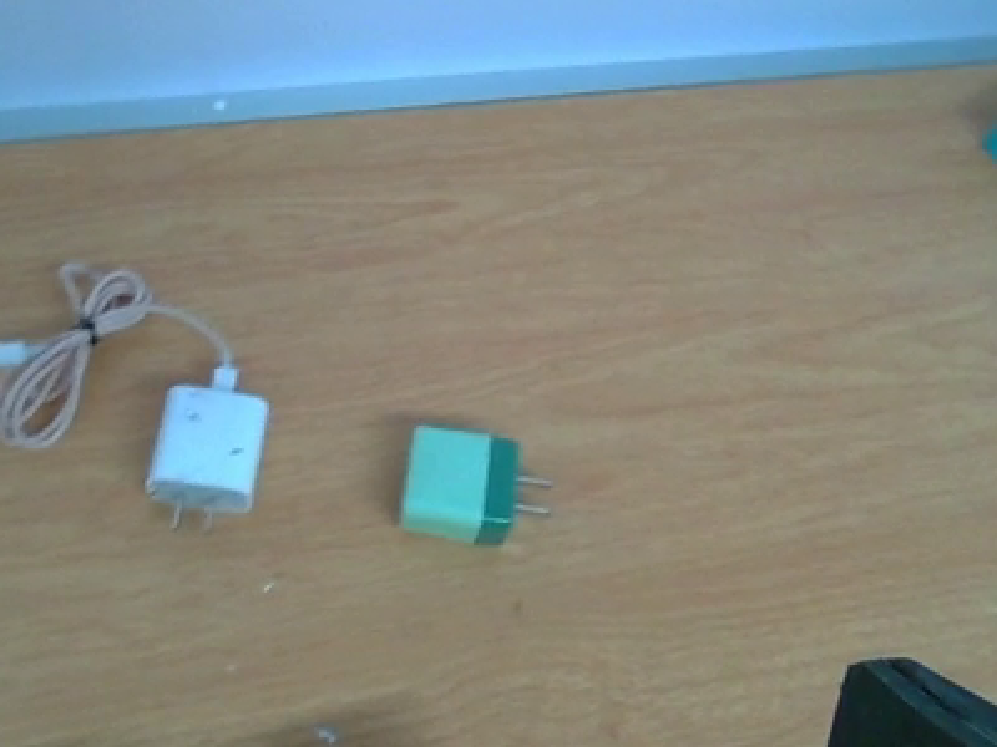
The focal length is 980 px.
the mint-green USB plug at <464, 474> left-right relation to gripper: Right
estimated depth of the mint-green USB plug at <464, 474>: 39.3 cm
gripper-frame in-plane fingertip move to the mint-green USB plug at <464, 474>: 3.1 cm right and 14.0 cm down
